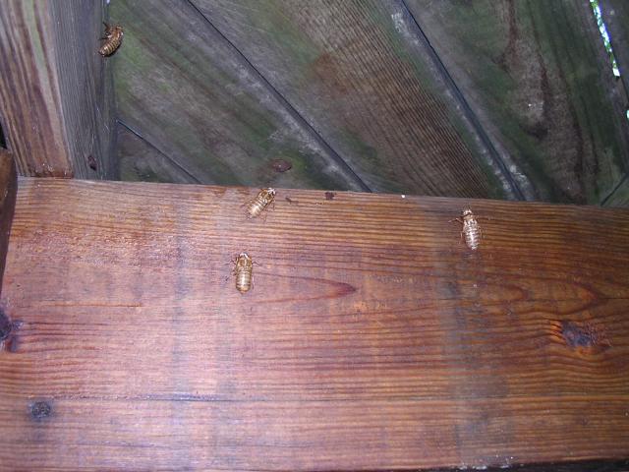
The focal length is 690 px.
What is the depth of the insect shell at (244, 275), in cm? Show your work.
Edge pixels: (243, 252), (243, 293)
True size ~ 2.5 cm
Size in the image = 293 - 252 = 41 px
Depth = focal length * true size / size in the image = 690 * 2.5 / 41 = 42.1 cm
